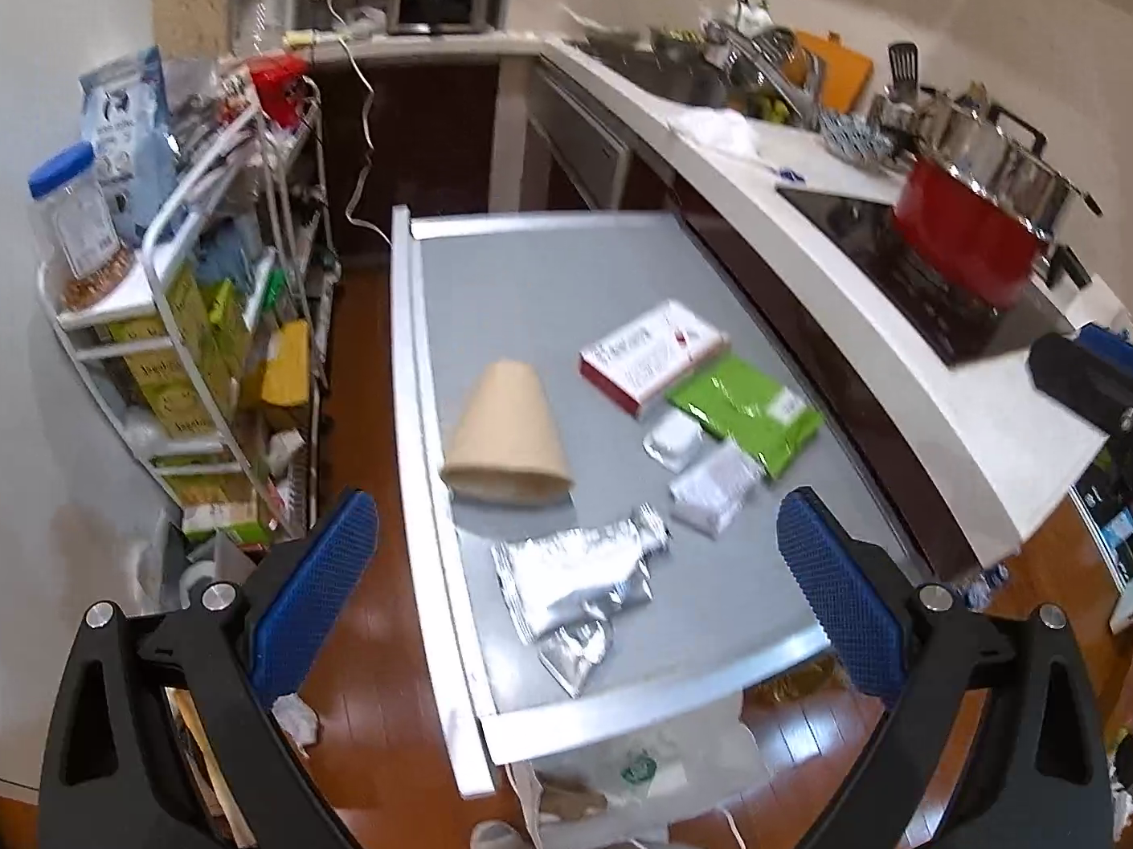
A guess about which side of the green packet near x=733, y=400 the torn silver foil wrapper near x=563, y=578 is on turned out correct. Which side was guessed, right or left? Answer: left
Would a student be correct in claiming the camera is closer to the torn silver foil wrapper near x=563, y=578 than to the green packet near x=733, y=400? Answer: yes
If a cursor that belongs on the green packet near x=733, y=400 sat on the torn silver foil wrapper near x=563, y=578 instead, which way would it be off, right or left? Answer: left
